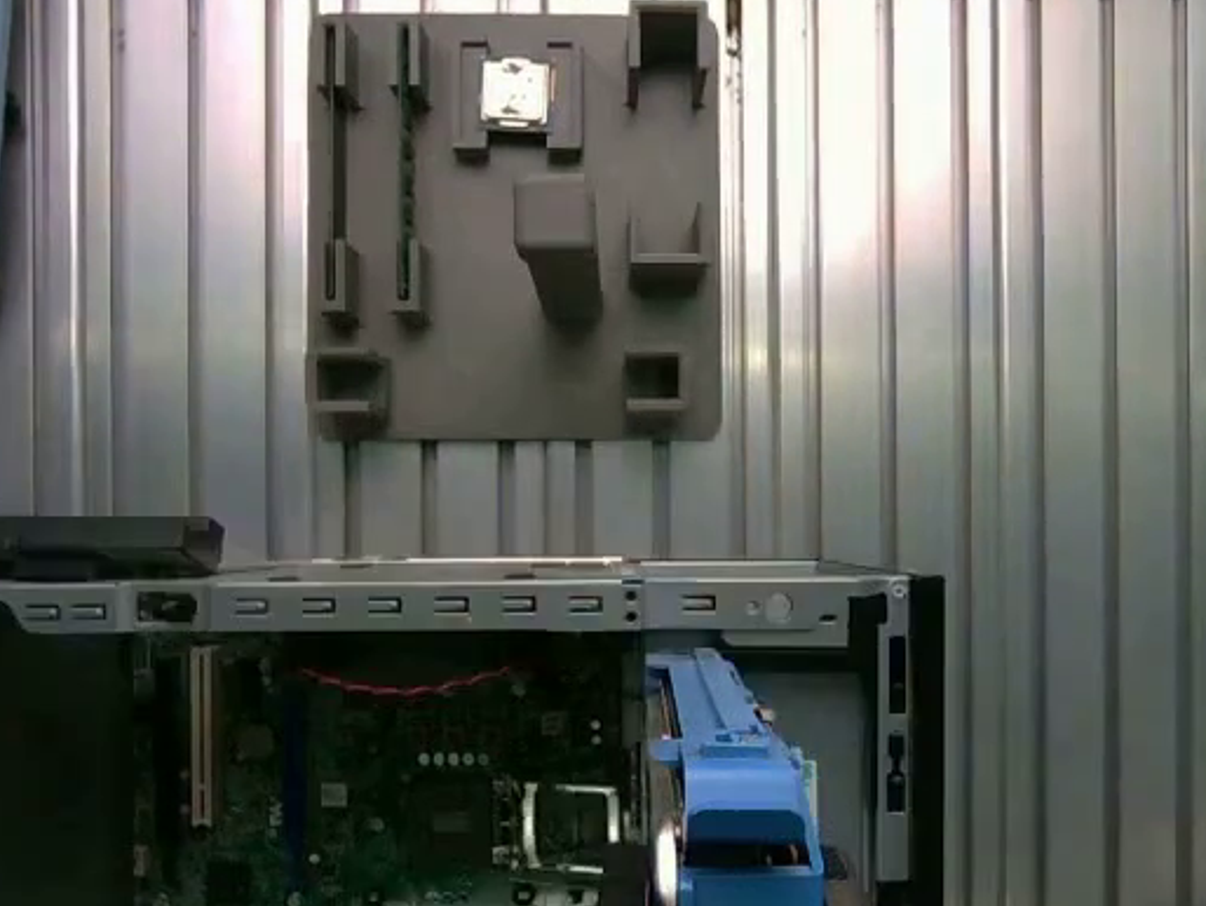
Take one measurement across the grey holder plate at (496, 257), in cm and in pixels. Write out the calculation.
True size: about 21.6 cm
Opposite edges: (515, 15), (515, 437)
Size in the image = 437 - 15 = 422 px
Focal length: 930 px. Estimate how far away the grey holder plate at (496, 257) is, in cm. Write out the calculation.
Distance from the camera = focal length * true size / size in the image = 930 * 21.6 / 422 = 47.6 cm
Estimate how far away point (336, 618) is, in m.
0.305
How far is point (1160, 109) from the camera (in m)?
0.493
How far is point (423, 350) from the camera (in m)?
0.471
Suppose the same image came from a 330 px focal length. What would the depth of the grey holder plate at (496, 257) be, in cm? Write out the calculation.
Distance from the camera = focal length * true size / size in the image = 330 * 21.6 / 422 = 16.9 cm
